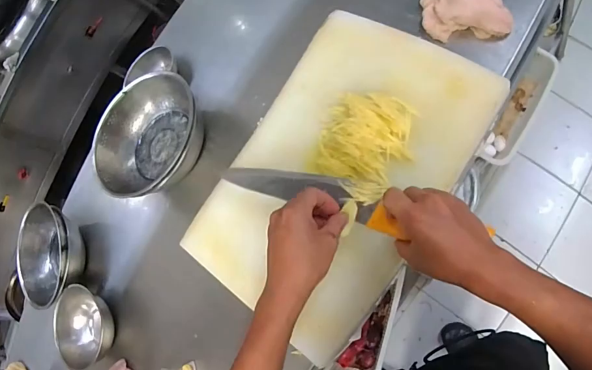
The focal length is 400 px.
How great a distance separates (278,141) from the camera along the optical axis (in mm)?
600

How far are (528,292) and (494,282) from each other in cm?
3.5

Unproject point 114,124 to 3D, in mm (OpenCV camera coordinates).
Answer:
(-339, -127, 701)

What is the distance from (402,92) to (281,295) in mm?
323

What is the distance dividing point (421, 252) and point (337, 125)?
0.240 metres

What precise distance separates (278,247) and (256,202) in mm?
185

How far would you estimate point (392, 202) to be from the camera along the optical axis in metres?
0.396

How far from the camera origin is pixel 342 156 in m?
0.540

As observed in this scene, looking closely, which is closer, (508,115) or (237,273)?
(237,273)

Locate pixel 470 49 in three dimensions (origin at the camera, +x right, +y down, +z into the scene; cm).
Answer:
(25.9, -21.4, 54.0)

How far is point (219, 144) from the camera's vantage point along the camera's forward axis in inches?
26.66

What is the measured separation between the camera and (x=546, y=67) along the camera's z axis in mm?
1055

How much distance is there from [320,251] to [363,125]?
196 millimetres

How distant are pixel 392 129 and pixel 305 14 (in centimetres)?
32.3

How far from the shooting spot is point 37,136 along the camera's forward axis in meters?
1.548

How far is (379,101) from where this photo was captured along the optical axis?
529mm

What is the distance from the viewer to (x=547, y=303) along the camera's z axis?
297 mm

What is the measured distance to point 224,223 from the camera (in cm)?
58.7

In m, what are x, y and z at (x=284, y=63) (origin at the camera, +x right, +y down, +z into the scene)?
(-0.018, -0.216, 0.682)
